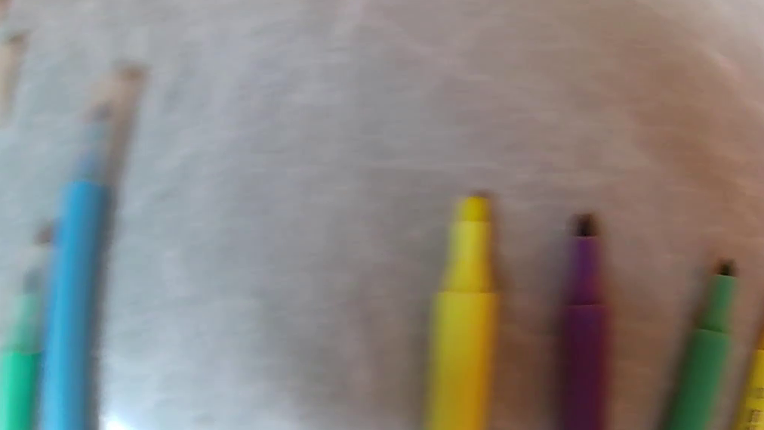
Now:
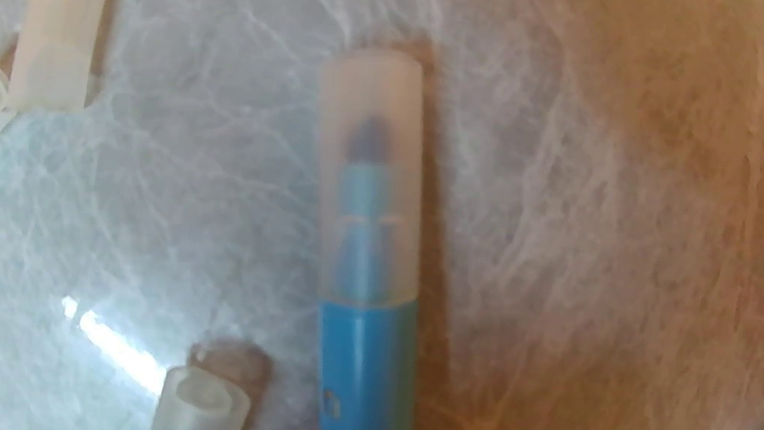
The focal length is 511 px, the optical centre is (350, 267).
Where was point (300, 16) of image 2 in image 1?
[86, 70]
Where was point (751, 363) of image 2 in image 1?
[387, 200]
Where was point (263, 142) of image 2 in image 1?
[70, 129]
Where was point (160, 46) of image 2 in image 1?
[33, 96]
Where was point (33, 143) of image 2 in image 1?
out of view
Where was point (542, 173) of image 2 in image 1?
[189, 111]
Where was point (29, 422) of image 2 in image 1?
out of view
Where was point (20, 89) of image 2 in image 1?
out of view
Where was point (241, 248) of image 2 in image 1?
[60, 178]
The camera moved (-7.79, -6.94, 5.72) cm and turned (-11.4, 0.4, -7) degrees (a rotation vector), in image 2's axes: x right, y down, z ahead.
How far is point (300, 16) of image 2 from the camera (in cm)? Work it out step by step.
In image 1: (86, 70)
Lens distortion: too large to triangulate
Depth by eye ≈ 7.9 cm
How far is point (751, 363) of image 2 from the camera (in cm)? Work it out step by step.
In image 1: (387, 200)
Lens distortion: too large to triangulate
Depth by eye ≈ 8.6 cm
